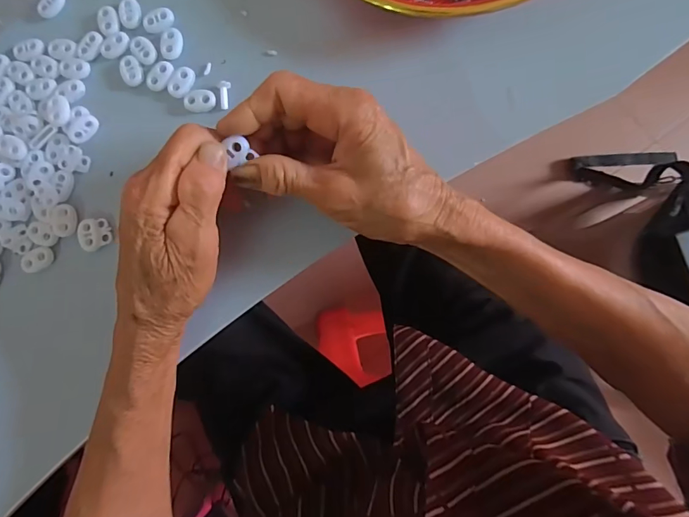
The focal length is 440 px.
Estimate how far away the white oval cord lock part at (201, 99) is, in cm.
29.7
